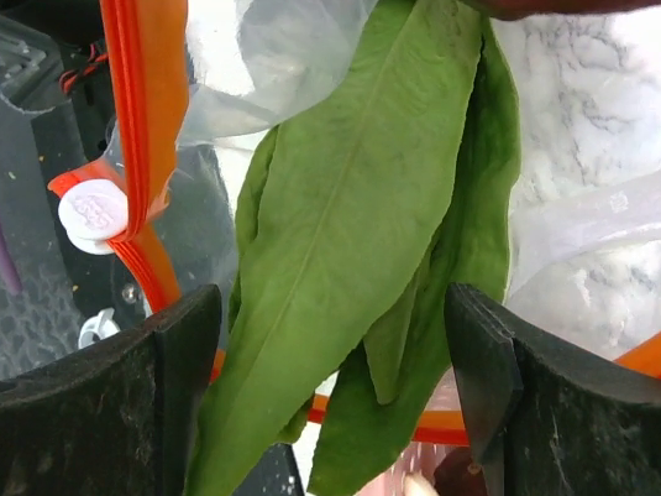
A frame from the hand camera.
Of pixel <659, 249> and pixel <179, 320>, the shallower in depth is pixel <179, 320>.
Of pixel <62, 114> and pixel <365, 270>, the shallower in depth is pixel <365, 270>.
Of pixel <524, 427> and pixel <508, 304>, the shallower in depth is pixel <524, 427>.
In this image, the depth of pixel <26, 194> is roughly 34.0 cm.
